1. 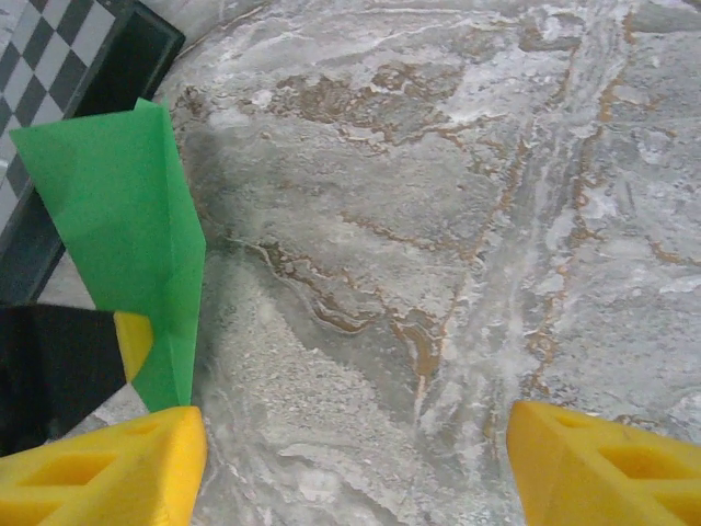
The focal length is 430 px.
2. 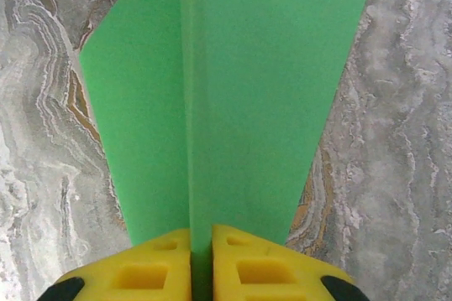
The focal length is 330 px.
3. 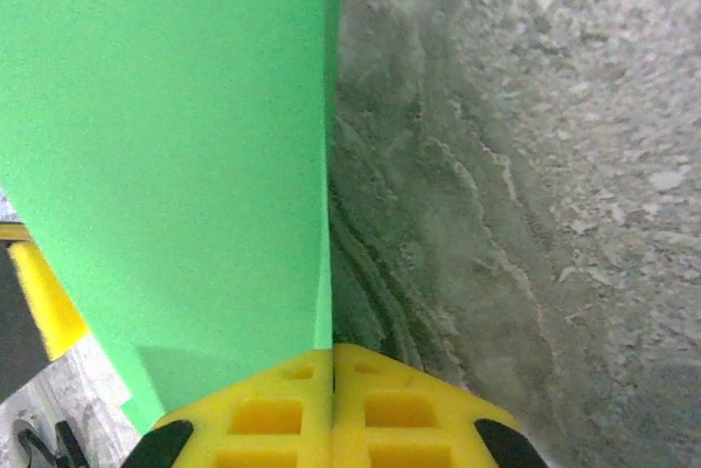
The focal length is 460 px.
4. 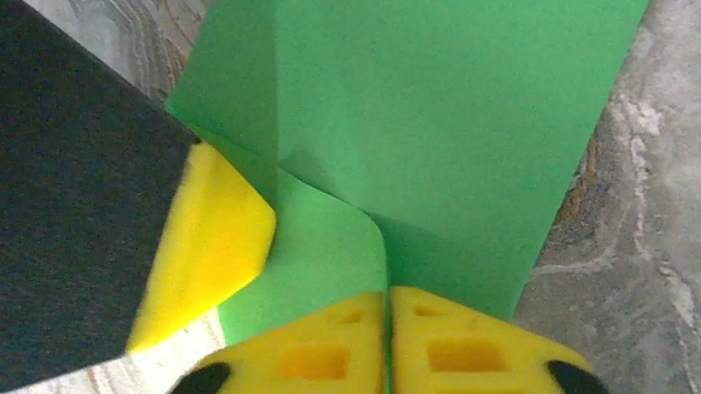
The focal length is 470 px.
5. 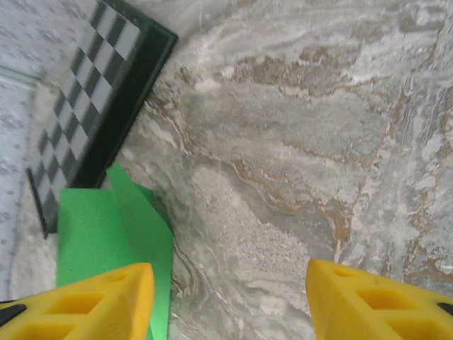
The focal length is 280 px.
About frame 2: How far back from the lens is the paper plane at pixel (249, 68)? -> ~127 millimeters
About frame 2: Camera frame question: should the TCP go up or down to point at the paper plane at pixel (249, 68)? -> up
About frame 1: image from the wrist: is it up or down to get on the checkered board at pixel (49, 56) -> up
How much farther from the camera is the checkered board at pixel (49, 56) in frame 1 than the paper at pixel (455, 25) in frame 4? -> 244 millimeters
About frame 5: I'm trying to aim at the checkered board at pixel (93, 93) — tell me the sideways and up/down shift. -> 190 millimeters to the left and 5 millimeters up
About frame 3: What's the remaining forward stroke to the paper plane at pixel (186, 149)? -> ~19 millimeters
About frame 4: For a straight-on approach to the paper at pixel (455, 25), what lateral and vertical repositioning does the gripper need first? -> 14 millimeters to the right and 50 millimeters up
